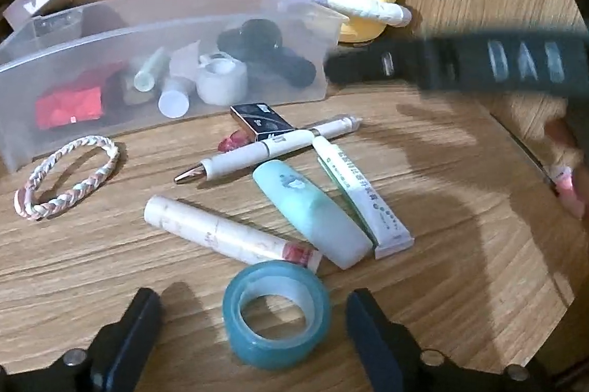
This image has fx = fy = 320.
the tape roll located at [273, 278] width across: 3.7 cm
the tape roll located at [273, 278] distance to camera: 11.7 cm
